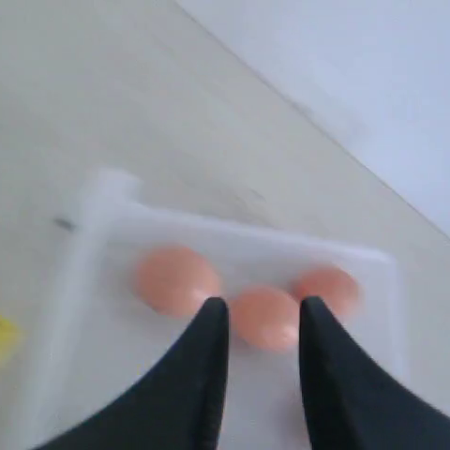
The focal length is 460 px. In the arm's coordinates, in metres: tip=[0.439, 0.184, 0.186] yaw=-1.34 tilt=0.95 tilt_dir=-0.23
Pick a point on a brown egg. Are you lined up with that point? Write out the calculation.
Brown egg: at (174, 280)
Spot straight below the gripper: (83, 386)
Gap right in the picture ≈ 0.033 m
Gap up in the picture ≈ 0.059 m
Picture right, in the arm's axes = (cos(yaw), sin(yaw)) = (cos(-1.34), sin(-1.34)) = (0.229, -0.973)
Picture up, in the arm's axes = (-sin(yaw), cos(yaw)) = (0.973, 0.229)
Move = gap right × picture right + gap up × picture up = 0.033 × (0.229, -0.973) + 0.059 × (0.973, 0.229) = (0.065, -0.019) m
Goal = tip + move = (0.439, 0.184) + (0.065, -0.019) = (0.504, 0.165) m
Distance to move = √(0.065² + (-0.019)²) = 0.068 m
Lined up (within 0.02 m)? 0.068 ≥ 0.02, so no
